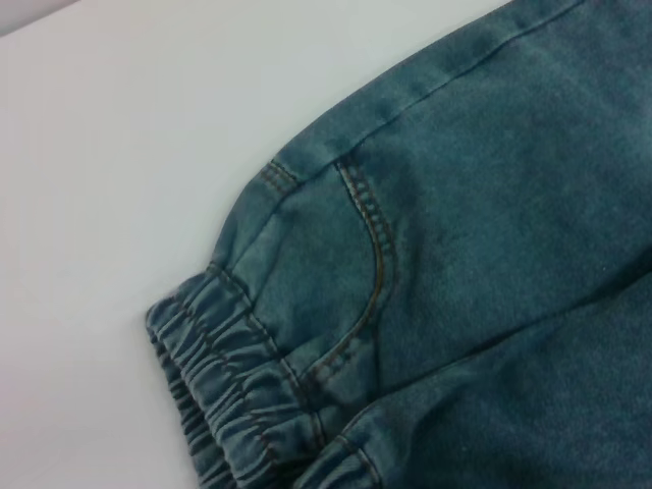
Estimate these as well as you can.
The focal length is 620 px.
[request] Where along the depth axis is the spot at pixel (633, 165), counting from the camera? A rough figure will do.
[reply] Looks like 0.29 m.
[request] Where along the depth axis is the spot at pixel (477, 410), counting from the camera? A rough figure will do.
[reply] Looks like 0.26 m.
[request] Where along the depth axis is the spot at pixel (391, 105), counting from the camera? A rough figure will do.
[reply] Looks like 0.31 m.
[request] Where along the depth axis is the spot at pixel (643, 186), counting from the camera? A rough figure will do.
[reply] Looks like 0.29 m.
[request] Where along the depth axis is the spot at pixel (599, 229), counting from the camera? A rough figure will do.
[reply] Looks like 0.28 m.
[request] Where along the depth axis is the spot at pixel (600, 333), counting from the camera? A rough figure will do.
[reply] Looks like 0.26 m.
